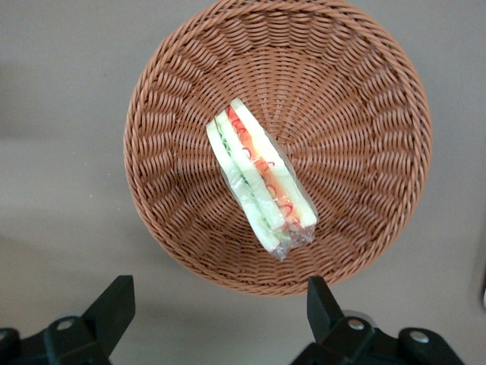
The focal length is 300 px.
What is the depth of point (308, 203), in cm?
22.5
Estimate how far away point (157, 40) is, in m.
0.310
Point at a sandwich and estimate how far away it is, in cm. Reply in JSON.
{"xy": [261, 182], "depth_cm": 23.3}
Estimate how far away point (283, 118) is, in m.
0.311
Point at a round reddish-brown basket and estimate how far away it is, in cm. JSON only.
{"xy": [357, 115], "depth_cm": 30.9}
